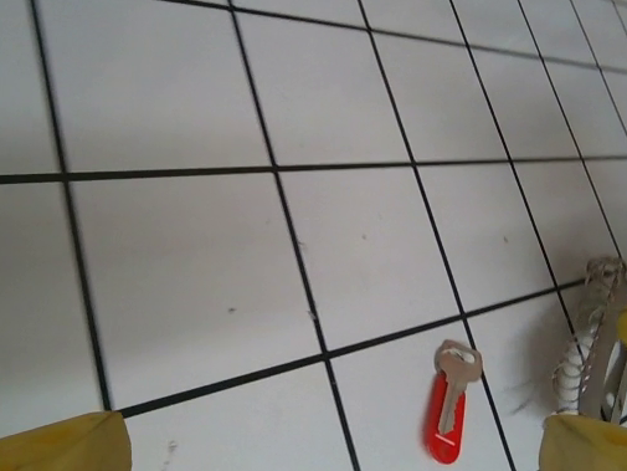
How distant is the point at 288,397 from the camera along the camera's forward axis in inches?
8.76

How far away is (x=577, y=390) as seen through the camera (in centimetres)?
31.7

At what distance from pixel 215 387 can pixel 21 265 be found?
3.55 inches

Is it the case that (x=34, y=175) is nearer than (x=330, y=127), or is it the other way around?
(x=34, y=175)

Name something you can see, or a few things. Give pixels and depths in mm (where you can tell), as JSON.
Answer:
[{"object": "red-headed key", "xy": [446, 415], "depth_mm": 252}, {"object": "small silvery key", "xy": [458, 364], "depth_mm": 268}, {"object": "keyring", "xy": [597, 343]}]

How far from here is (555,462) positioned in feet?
0.281

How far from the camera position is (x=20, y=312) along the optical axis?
18.5 centimetres

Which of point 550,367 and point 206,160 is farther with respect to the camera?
point 550,367

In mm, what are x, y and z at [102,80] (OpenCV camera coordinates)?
(-98, -72, 233)

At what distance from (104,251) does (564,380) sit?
0.951 ft

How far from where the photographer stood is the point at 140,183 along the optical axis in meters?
0.224

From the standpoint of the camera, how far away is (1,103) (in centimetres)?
20.8

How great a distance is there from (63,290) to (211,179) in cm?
8.4

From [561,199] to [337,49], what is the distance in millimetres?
214

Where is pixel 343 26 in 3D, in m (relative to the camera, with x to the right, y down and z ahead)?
(0.020, -0.136, 0.326)

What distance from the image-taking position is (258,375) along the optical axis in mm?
220

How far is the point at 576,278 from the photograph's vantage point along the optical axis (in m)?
0.358

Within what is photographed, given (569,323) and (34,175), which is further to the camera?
(569,323)
